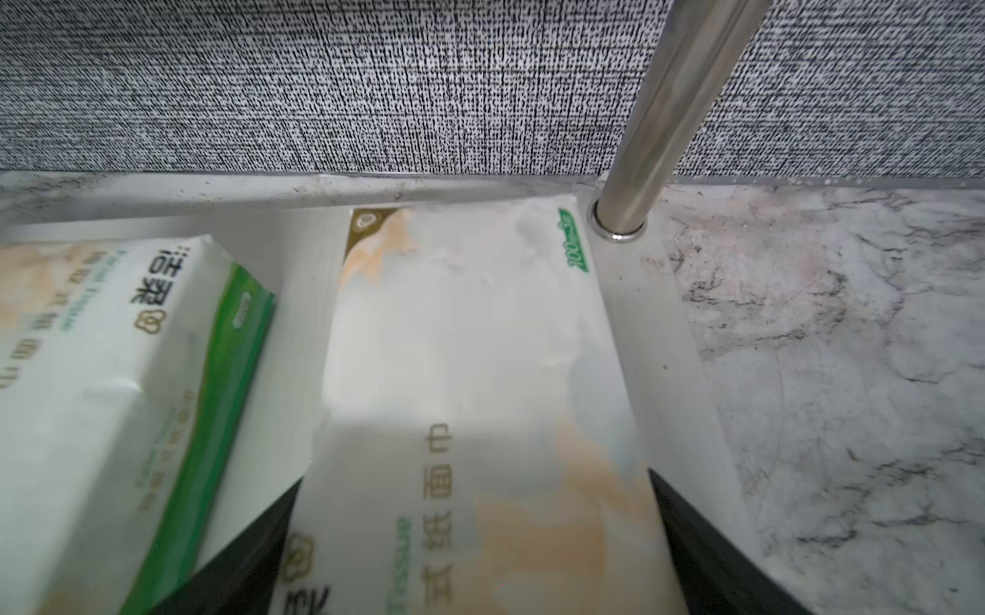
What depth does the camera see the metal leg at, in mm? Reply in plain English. The metal leg has a depth from the camera of 122 mm.
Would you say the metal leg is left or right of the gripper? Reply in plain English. The metal leg is positioned to the gripper's right.
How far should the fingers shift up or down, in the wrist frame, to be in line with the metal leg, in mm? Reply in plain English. For the arm to point straight at the metal leg, its up/down shift in the gripper's own frame is 90 mm up.
